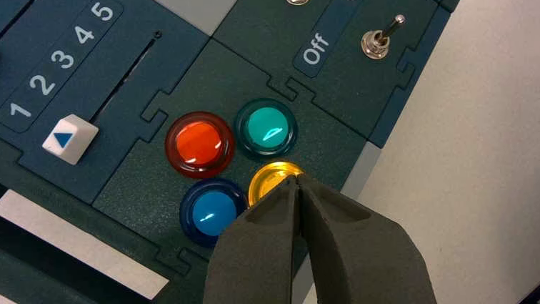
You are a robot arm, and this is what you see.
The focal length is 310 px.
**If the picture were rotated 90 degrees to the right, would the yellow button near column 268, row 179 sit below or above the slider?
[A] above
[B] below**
B

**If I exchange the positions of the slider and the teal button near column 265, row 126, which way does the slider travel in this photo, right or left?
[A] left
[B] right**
B

